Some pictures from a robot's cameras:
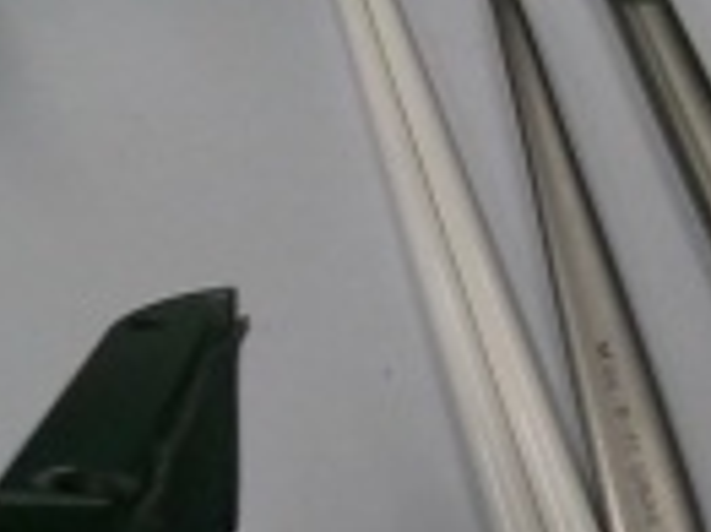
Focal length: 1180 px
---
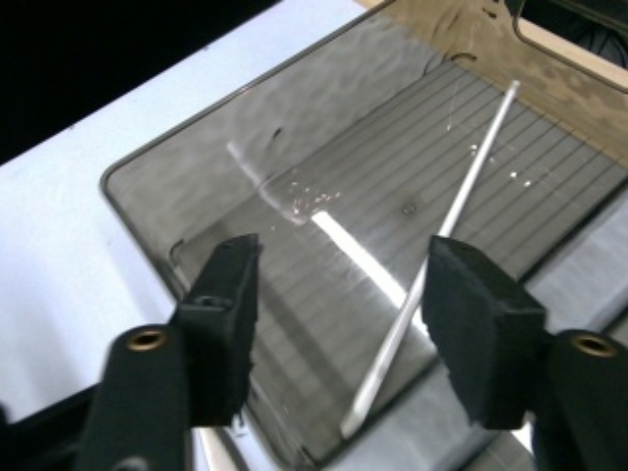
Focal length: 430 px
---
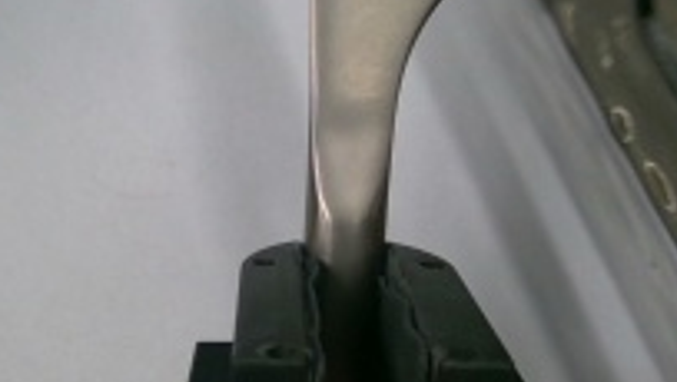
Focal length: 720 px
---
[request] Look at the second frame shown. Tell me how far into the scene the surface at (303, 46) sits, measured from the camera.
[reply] 34.0 centimetres
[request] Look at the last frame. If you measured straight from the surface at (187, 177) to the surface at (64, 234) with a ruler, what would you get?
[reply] 3.1 centimetres
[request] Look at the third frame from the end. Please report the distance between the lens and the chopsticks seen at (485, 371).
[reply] 18.2 centimetres
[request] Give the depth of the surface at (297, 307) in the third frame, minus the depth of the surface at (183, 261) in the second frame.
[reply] -17.3 centimetres
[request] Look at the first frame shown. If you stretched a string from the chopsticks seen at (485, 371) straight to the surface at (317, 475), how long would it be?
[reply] 3.0 centimetres
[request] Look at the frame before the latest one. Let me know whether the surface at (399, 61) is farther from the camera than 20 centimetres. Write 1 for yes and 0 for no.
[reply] 1
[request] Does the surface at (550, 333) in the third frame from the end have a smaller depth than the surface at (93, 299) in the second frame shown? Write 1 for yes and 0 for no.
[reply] 1
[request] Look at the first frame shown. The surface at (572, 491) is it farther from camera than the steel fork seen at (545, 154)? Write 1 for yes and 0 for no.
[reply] 0
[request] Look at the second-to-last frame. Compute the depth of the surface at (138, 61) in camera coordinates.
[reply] 38.1 centimetres
